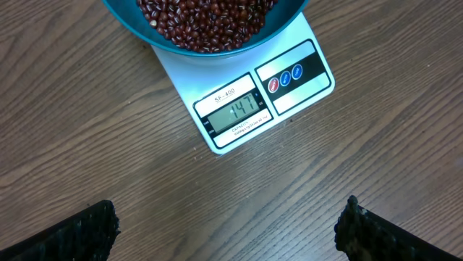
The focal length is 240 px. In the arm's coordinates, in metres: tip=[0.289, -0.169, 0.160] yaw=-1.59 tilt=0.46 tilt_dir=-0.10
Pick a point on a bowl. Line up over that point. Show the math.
Bowl: at (174, 39)
Where the gripper would land: (225, 162)
Offset right in the image: about -0.046 m
Offset up in the image: about 0.115 m
Image right, in the arm's axes = (cos(yaw), sin(yaw)) = (cos(-1.59), sin(-1.59)) = (-0.019, -1.000)
Image up, in the arm's axes = (-sin(yaw), cos(yaw)) = (1.000, -0.019)
Move = offset right * image right + offset up * image up = -0.046 * (-0.019, -1.000) + 0.115 * (1.000, -0.019) = (0.116, 0.044) m
Goal = tip + move = (0.289, -0.169) + (0.116, 0.044) = (0.405, -0.125) m
Length of the move = sqrt(0.116^2 + 0.044^2) = 0.124 m
Lined up to begin with (within 0.02 m)? 0.124 >= 0.02, so no
